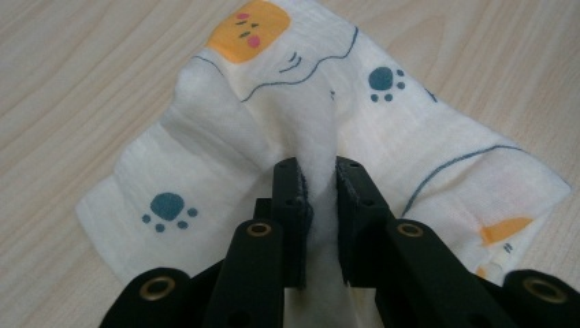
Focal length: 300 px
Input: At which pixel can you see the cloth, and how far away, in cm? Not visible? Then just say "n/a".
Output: 274,103, 10.4 cm
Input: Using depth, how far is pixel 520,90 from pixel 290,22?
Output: around 10.2 cm
